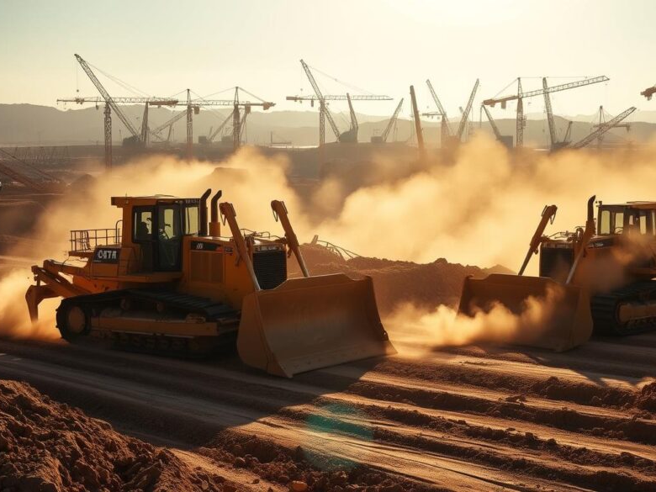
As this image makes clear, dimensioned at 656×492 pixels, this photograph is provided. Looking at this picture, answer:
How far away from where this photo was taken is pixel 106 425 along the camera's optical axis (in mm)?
10820

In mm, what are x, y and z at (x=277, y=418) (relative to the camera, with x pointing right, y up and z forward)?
(-726, -2505, 12754)

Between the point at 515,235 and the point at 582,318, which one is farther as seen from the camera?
the point at 515,235

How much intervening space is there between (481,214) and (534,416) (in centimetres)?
2526

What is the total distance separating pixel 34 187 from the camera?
213 ft

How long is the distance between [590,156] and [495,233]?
1412 centimetres

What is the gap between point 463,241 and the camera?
33.7m

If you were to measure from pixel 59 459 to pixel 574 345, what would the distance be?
10776 mm

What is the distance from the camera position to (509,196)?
3809cm

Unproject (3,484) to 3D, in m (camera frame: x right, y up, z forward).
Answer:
(-2.95, -2.18, 8.07)

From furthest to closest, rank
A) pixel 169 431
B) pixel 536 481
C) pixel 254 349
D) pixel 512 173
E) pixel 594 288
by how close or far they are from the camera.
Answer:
pixel 512 173 → pixel 594 288 → pixel 254 349 → pixel 169 431 → pixel 536 481

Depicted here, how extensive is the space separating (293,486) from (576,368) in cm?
699

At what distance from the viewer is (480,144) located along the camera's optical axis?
51473mm

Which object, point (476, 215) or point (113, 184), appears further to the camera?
point (113, 184)

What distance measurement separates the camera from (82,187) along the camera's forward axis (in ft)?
218

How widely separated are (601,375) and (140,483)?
8627 mm

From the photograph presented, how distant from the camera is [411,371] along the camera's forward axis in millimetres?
15291

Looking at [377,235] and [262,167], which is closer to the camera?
[377,235]

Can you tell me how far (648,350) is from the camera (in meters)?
16.9

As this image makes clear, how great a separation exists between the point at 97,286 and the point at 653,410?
37.0 feet

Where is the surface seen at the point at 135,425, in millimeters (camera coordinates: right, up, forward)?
(-2773, -2599, 12737)

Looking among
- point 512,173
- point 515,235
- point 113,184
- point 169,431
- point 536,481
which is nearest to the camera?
point 536,481

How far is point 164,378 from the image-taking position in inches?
599
